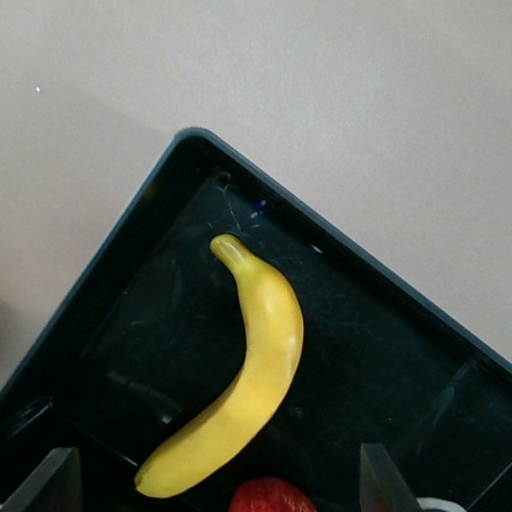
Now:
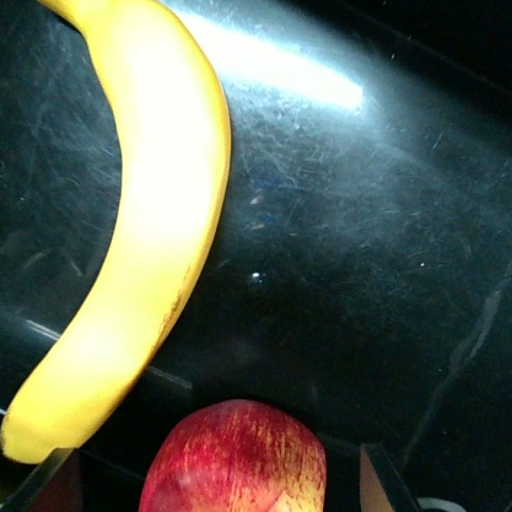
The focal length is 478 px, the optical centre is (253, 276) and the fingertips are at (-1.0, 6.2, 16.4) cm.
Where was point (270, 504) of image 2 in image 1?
out of view
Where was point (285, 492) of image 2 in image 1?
out of view
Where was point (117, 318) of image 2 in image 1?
[227, 432]
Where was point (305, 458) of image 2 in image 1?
out of view
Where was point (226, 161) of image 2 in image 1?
[299, 357]
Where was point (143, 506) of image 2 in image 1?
out of view
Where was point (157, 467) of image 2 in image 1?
out of view
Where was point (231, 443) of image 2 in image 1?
[276, 507]
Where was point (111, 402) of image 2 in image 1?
[210, 473]
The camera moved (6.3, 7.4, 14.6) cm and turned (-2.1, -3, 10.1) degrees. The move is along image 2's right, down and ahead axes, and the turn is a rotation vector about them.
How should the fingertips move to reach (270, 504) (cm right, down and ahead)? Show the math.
In image 1: out of view, so can't triangulate
Estimated depth: about 14.9 cm
Right of the camera = (x - centre x) * depth / focal length = (270 - 253) * 14.9 / 478 = 0.5 cm
Down from the camera = (y - centre y) * depth / focal length = (504 - 276) * 14.9 / 478 = 7.1 cm
Offset = (right, down, depth) - fingertips = (0.5, 7.1, 14.9) - (-1.0, 6.2, 16.4) = (1.5, 0.9, -1.5) cm
Would closing now pinch that exact spot? yes
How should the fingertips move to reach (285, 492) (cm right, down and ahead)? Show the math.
In image 1: out of view, so can't triangulate
Estimated depth: about 15.1 cm
Right of the camera = (x - centre x) * depth / focal length = (285 - 253) * 15.1 / 478 = 1.0 cm
Down from the camera = (y - centre y) * depth / focal length = (492 - 276) * 15.1 / 478 = 6.8 cm
Offset = (right, down, depth) - fingertips = (1.0, 6.8, 15.1) - (-1.0, 6.2, 16.4) = (2.0, 0.6, -1.3) cm
Would closing now pinch that exact spot? maybe
